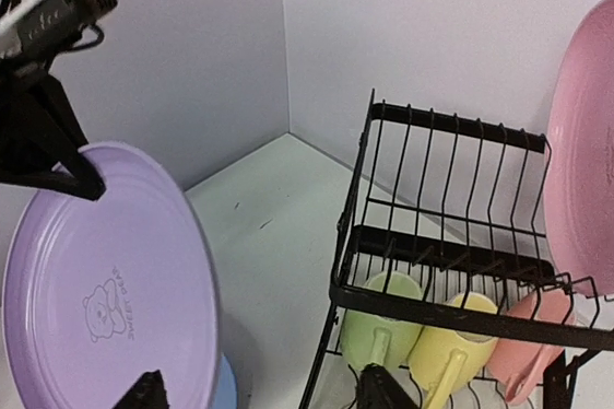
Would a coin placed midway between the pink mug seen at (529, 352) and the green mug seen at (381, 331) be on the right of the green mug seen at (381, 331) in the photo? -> yes
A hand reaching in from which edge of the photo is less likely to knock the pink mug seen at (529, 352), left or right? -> left
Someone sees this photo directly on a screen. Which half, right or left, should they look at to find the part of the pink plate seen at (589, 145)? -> right
